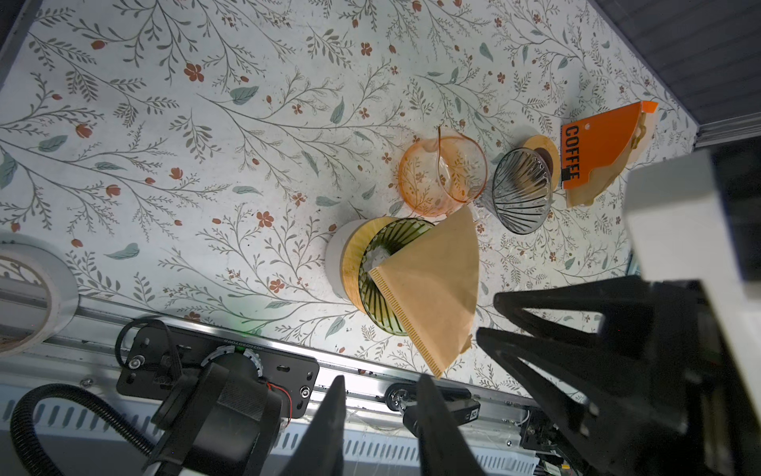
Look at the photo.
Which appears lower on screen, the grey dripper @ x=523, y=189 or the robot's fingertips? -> The robot's fingertips.
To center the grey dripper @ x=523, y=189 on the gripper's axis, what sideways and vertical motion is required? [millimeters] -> Right by 220mm / down by 32mm.
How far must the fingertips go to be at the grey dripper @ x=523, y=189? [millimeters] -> ~396mm.
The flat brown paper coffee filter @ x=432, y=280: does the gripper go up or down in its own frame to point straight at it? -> Down.
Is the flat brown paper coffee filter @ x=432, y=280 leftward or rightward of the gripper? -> Right.
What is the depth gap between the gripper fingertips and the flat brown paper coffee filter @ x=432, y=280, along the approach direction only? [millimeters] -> ~124mm.
